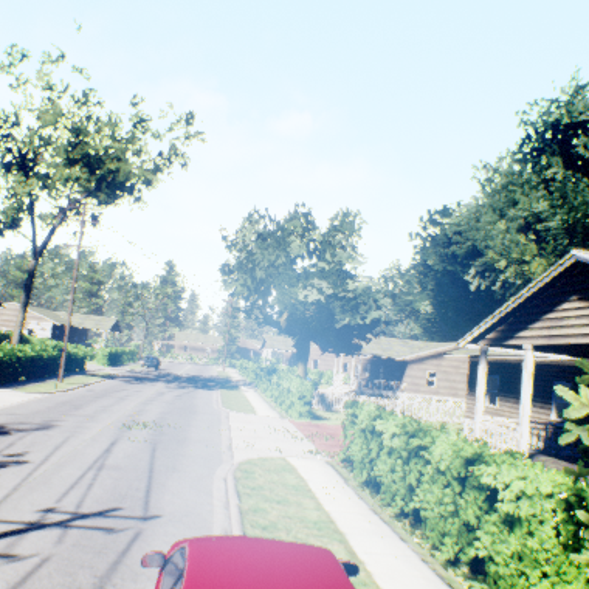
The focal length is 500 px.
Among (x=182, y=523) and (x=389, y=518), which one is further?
(x=389, y=518)

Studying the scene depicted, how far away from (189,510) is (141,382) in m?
32.1

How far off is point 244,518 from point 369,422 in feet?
16.6

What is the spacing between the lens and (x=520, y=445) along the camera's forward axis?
14557 millimetres

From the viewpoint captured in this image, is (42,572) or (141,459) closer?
(42,572)

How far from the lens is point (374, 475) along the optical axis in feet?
42.1

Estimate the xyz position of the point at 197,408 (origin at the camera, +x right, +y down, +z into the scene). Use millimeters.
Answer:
(-5321, 6334, 26591)

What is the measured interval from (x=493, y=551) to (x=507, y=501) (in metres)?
0.95

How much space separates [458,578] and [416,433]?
3.04 m

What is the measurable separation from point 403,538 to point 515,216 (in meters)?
56.5

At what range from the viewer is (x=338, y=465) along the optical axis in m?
15.5

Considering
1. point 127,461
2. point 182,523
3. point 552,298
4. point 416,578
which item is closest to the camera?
point 416,578

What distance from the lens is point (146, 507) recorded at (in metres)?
9.68

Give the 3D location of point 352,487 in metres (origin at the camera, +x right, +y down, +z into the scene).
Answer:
(1.52, 5.15, 12.93)

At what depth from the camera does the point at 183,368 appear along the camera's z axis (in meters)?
74.1

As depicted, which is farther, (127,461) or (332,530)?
(127,461)

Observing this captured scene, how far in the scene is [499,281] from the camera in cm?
5572

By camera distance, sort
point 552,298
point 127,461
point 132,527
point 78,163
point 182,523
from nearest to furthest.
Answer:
point 132,527
point 182,523
point 127,461
point 552,298
point 78,163

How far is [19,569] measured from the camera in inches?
256

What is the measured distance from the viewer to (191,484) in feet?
38.6

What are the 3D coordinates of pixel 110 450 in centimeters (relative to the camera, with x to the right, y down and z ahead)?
(-546, 468, 1425)

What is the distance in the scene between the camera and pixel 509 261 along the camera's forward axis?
58.1m

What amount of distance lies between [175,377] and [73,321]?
35.2 meters
